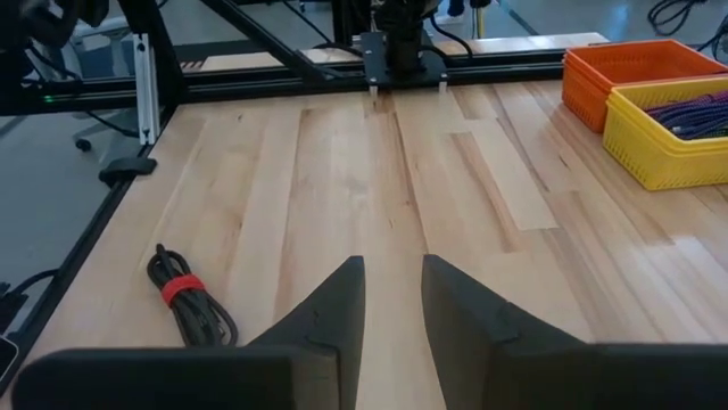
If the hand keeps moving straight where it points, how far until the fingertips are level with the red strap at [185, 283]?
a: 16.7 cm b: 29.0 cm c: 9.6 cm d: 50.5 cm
a

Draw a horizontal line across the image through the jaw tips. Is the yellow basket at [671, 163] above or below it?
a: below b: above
b

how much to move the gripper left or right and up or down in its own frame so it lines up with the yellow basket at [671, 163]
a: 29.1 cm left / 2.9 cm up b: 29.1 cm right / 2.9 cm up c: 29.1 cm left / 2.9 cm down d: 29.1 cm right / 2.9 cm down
d

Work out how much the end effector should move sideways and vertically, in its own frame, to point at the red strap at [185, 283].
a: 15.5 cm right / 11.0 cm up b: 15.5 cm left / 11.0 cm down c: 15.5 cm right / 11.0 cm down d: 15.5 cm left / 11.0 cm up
b

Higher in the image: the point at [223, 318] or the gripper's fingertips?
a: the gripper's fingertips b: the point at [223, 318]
a

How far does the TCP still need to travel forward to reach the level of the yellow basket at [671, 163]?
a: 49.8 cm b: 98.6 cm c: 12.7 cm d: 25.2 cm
d

